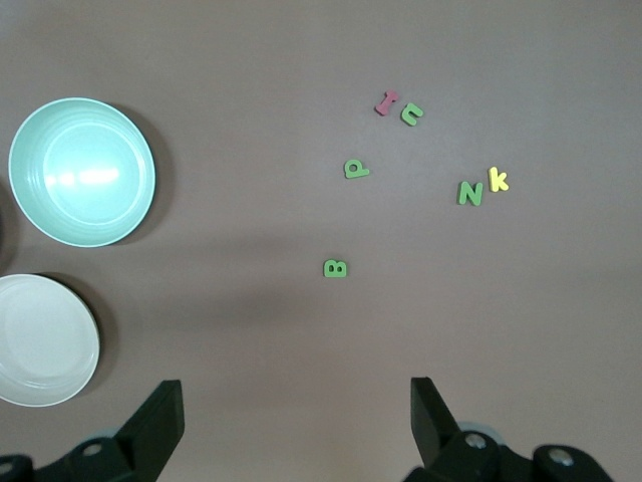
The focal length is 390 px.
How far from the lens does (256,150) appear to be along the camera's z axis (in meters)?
0.535

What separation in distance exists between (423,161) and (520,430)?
0.431 meters

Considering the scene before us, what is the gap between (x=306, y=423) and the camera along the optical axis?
58.8 cm

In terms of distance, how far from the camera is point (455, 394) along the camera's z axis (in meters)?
0.577

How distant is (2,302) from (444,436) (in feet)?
2.213

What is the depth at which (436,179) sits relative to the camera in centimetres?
53.7

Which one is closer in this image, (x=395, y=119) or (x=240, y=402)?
(x=395, y=119)

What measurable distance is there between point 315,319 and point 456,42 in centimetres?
42.7

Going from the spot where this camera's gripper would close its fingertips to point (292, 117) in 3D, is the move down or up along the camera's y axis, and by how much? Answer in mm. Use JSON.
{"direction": "up", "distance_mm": 230}

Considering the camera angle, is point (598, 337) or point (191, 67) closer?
point (191, 67)

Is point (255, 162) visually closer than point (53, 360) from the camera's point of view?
Yes

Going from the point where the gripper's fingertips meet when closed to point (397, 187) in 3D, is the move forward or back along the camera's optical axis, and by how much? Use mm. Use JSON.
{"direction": "forward", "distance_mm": 376}

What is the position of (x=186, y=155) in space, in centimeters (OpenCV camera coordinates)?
(-19.0, -12.1, 53.8)

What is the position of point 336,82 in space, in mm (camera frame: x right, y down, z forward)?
(18, -215, 522)

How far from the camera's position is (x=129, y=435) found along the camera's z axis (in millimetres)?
113

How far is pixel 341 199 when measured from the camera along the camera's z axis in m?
0.543

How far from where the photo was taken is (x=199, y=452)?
598mm

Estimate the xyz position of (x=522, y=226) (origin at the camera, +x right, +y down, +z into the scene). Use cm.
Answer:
(28.0, -2.3, 54.3)

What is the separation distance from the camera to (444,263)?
1.811 ft

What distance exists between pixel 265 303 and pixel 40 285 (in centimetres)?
32.3

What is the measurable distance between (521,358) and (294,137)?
1.508 feet

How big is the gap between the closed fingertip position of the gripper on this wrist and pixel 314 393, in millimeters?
449

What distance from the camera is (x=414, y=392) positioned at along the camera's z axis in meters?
0.141

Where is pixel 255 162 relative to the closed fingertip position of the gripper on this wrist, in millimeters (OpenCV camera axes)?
(-83, -171, 374)

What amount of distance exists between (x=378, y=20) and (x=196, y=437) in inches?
25.91
